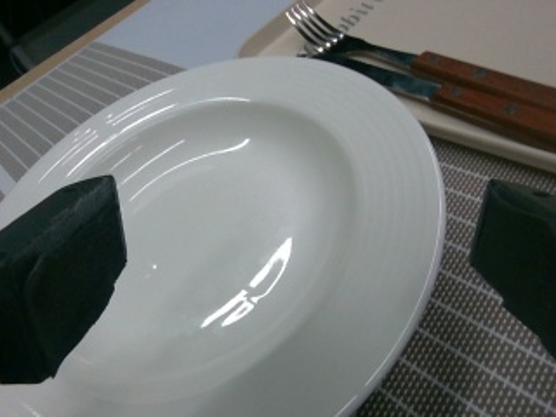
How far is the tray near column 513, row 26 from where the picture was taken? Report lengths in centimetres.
The depth of the tray near column 513, row 26 is 22.4 cm.

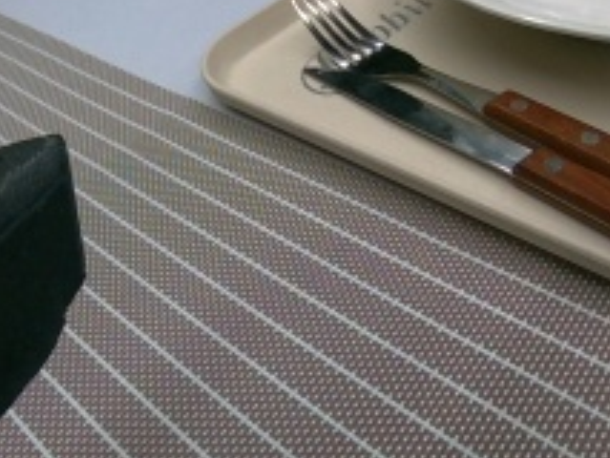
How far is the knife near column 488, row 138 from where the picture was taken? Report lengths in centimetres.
The depth of the knife near column 488, row 138 is 20.8 cm.

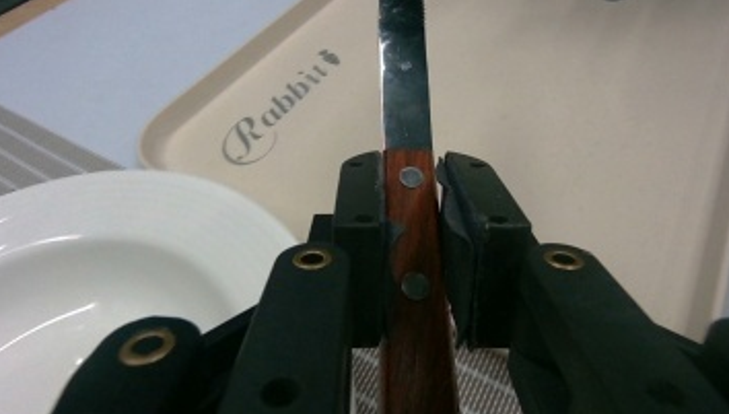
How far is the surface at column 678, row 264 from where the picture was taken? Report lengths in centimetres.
The depth of the surface at column 678, row 264 is 16.4 cm.

